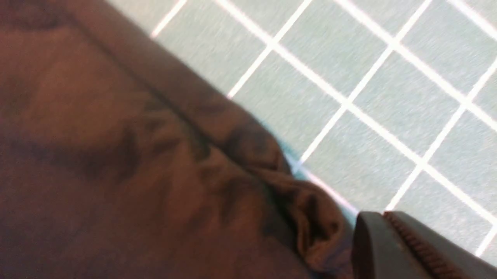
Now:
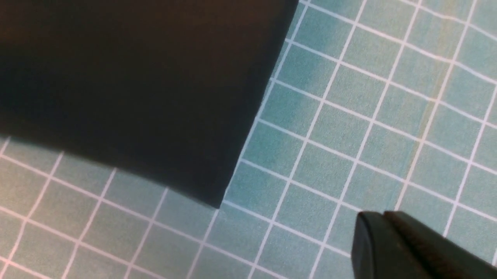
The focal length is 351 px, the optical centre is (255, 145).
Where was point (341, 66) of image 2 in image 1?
out of view
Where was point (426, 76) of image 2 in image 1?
out of view
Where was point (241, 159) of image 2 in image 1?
out of view
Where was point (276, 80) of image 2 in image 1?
out of view
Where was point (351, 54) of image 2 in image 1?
out of view
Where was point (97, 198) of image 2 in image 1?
out of view
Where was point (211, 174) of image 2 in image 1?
out of view
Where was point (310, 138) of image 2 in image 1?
out of view
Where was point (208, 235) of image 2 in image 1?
out of view
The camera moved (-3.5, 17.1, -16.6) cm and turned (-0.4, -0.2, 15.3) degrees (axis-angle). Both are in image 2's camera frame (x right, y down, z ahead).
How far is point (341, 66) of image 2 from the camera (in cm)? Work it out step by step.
Match in image 1: out of view, so can't triangulate
Estimated depth ≈ 32.2 cm
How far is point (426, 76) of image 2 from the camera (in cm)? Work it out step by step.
Match in image 1: out of view, so can't triangulate
Estimated depth ≈ 32.4 cm
